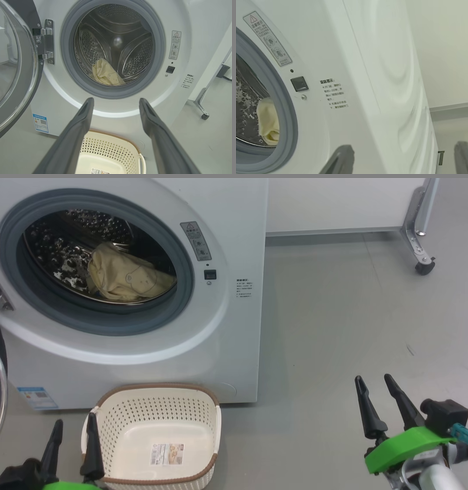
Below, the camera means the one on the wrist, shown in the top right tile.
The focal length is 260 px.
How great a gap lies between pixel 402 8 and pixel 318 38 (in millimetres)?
340

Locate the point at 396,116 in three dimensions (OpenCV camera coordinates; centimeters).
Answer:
(8.5, 5.7, 48.7)

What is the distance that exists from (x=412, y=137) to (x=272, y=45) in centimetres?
33.7

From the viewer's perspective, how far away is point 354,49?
1.230ft

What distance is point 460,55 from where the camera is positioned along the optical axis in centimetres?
91.3

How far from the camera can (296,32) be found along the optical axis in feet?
1.183

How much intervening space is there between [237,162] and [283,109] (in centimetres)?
21.9

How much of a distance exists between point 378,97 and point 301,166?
20.9 cm

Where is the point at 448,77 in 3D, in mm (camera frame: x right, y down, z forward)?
(372, -41, 959)

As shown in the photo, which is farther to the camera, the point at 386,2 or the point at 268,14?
the point at 386,2

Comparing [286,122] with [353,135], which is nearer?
[353,135]

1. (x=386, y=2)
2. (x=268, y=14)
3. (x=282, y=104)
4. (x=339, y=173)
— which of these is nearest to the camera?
(x=339, y=173)

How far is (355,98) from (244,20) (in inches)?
7.45

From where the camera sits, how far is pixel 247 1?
383 mm

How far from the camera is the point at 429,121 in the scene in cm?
76.0

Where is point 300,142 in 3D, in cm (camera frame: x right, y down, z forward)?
(-9.1, 10.0, 47.5)

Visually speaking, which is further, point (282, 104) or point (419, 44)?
point (419, 44)

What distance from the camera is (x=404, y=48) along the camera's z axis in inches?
23.56

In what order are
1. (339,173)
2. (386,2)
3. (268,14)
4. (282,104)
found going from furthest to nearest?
1. (386,2)
2. (282,104)
3. (268,14)
4. (339,173)

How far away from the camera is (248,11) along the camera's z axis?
39.2 centimetres

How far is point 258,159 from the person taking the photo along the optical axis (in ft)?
1.884

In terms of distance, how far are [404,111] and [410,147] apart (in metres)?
0.082

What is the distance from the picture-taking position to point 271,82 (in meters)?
0.432
